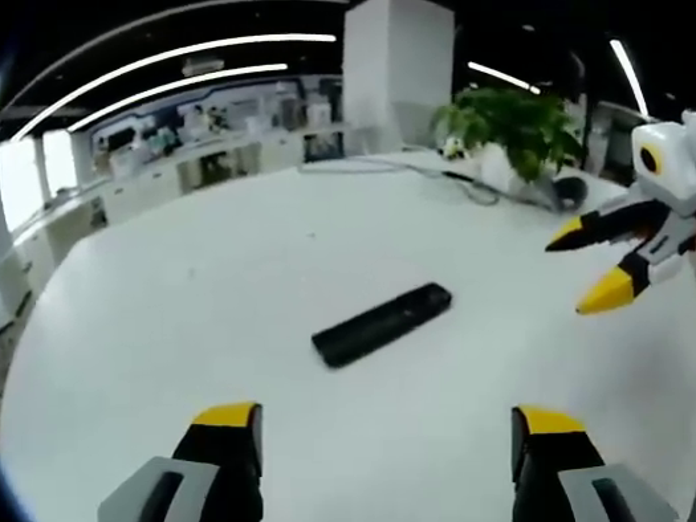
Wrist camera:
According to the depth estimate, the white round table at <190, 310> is 31cm from the camera.
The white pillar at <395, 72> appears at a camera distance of 264cm.
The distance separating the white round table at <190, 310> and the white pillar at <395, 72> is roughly 328cm.
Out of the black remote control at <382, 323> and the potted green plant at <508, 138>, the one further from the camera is the potted green plant.
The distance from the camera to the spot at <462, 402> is 19cm.
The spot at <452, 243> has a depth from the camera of 41cm.
